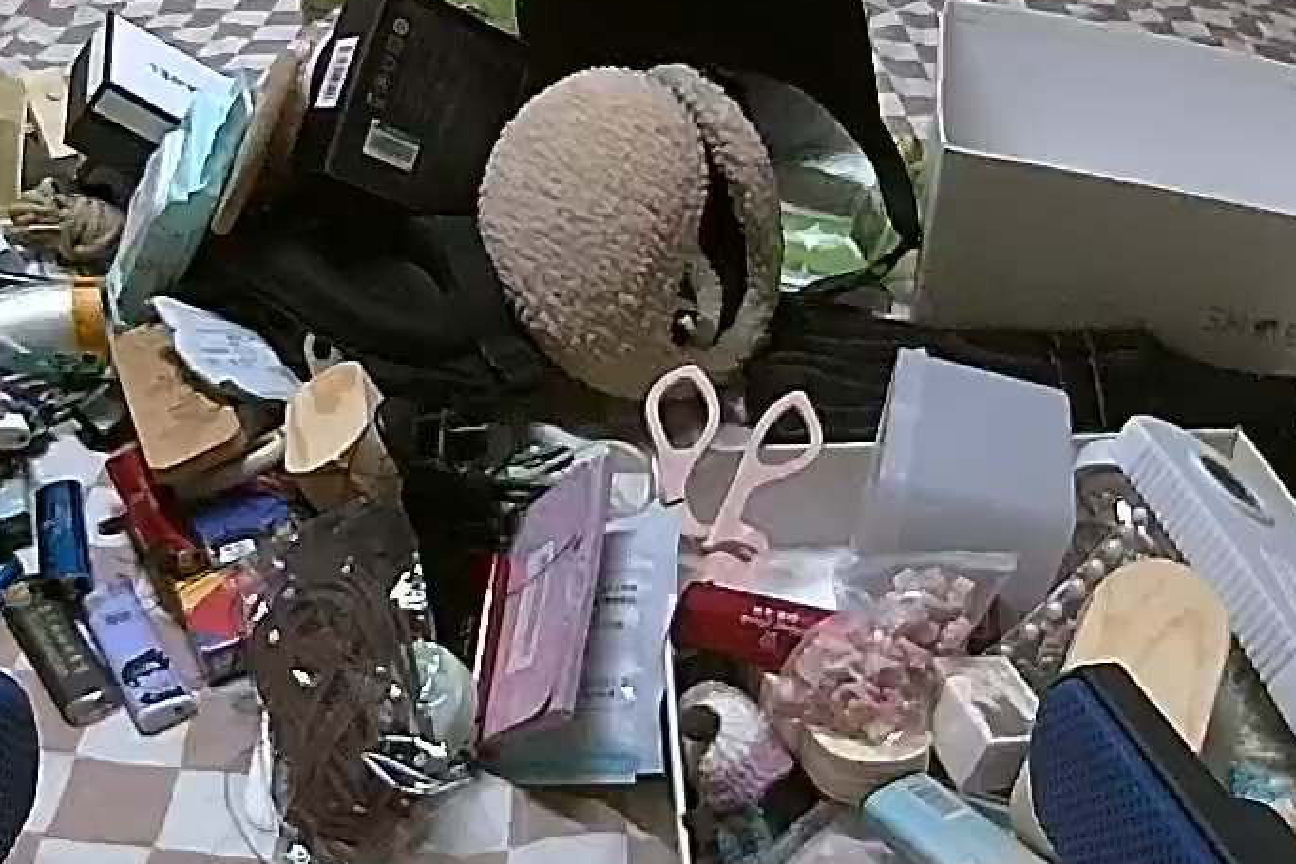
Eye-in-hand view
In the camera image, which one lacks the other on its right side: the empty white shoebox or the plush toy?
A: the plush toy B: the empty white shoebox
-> B: the empty white shoebox
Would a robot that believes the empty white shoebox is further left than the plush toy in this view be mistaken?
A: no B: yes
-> B: yes
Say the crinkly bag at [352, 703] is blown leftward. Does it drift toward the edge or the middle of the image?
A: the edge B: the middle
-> A: the edge
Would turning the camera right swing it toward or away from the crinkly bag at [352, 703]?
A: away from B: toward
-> A: away from
